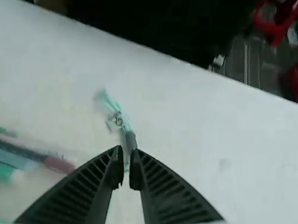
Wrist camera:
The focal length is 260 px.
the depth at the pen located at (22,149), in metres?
0.373 metres

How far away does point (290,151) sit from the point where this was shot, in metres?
0.498 metres

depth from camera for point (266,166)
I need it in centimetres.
46.7 centimetres

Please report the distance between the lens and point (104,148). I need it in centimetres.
40.9 centimetres

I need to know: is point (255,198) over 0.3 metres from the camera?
yes

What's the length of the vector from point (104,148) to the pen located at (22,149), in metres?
0.117 metres

